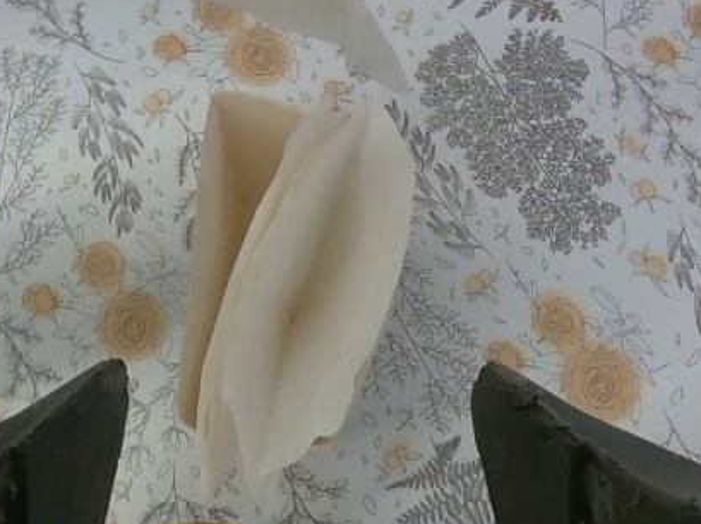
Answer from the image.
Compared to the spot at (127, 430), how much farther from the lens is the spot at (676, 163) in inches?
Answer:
2.4 inches
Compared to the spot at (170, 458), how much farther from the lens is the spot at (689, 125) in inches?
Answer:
2.7 inches
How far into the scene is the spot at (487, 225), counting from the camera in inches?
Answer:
15.8 inches
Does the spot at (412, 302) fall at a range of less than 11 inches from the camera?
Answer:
No
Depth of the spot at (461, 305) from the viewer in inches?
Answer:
15.3 inches
